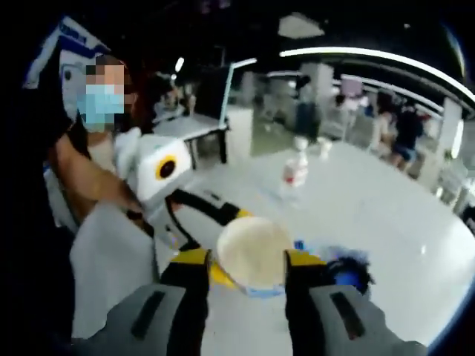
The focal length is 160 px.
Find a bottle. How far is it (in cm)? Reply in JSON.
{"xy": [295, 168], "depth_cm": 36.4}
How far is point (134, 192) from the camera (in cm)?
14.2
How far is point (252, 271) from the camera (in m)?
0.121
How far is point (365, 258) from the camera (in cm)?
22.8
